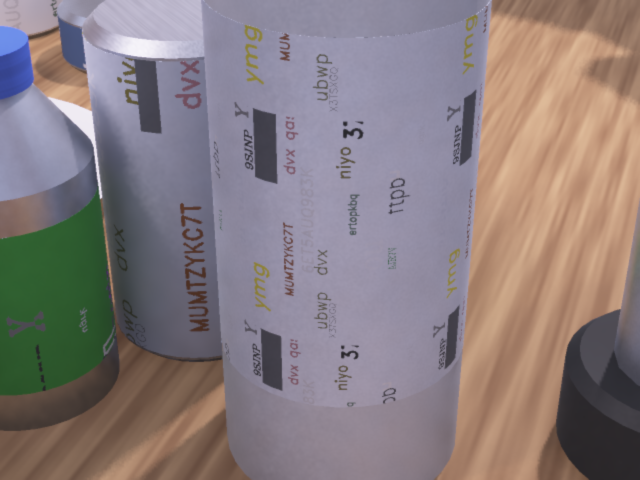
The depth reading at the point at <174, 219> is 14.0 inches.
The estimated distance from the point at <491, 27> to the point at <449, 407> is 16.4 inches.
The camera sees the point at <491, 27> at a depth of 27.3 inches.
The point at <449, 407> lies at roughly 13.0 inches from the camera.
